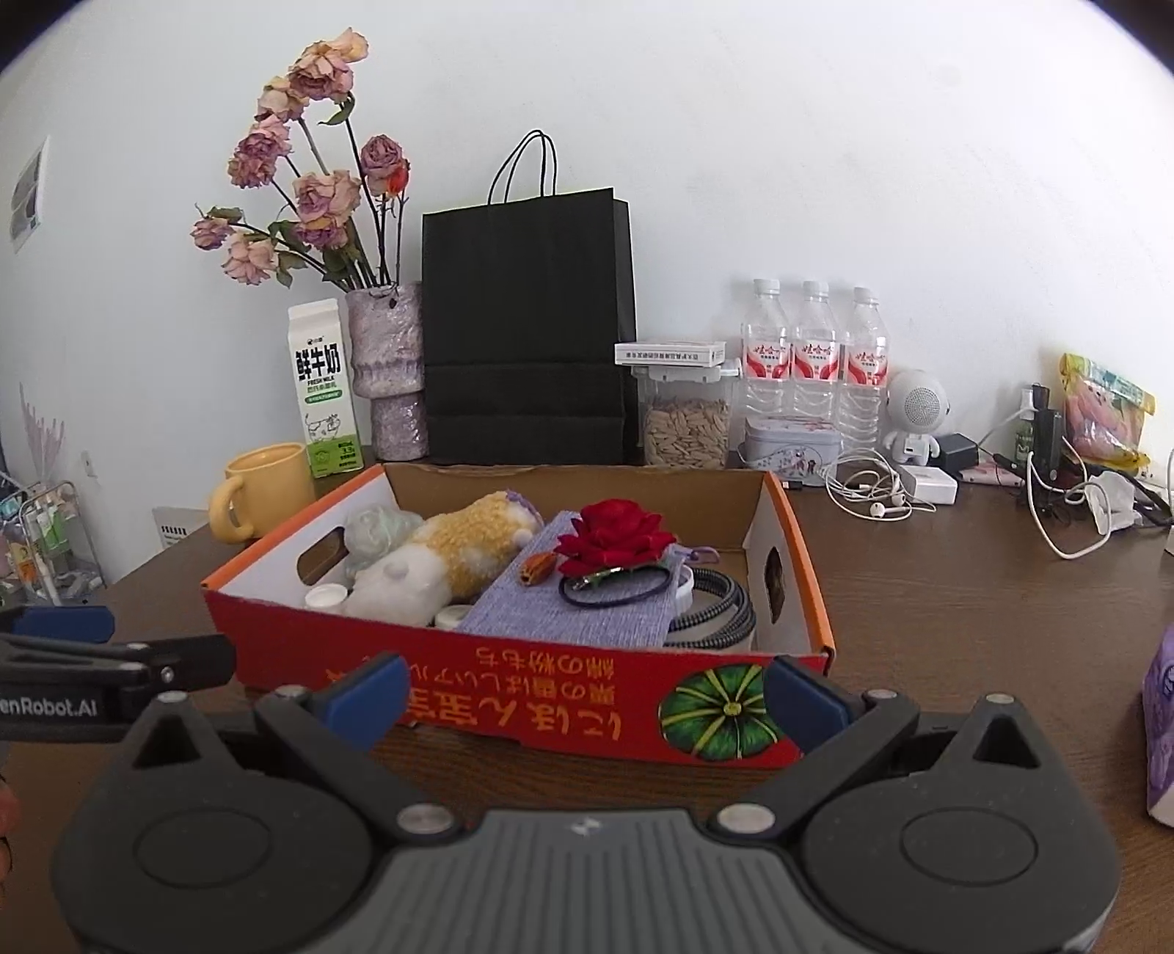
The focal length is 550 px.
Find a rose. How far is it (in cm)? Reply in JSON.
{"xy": [613, 531], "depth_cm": 26.5}
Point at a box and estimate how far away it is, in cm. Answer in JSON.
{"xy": [585, 700], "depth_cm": 22.4}
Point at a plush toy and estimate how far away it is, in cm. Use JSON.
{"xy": [462, 551], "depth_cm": 33.1}
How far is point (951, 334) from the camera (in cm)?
56.2
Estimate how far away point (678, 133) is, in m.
0.548
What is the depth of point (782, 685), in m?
0.115
